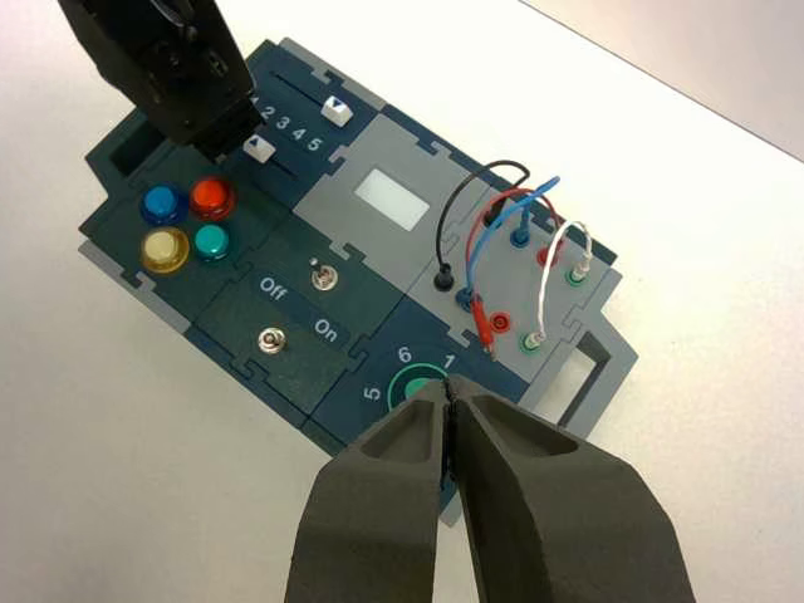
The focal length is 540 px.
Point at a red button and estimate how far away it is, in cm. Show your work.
Pixel: (214, 194)
Opposite edges: (191, 199), (235, 199)
Size in pixels = 235 - 191 = 44 px
Real size ~ 2.8 cm
Depth = focal length * real size / size in pixels = 540 * 2.8 / 44 = 34.4 cm
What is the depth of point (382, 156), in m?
0.38
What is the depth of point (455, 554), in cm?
38.9
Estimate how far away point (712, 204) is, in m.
0.46
